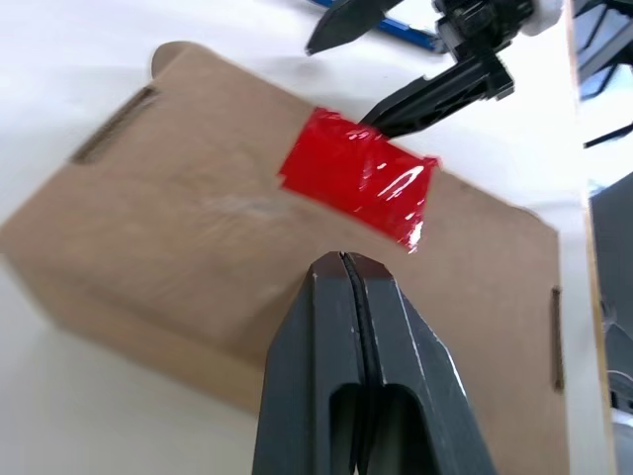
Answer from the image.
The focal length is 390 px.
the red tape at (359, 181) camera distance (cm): 13.1
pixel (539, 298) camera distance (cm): 12.9
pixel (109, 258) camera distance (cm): 9.2
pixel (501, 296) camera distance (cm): 12.5
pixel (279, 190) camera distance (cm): 11.9
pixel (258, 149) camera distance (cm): 12.5
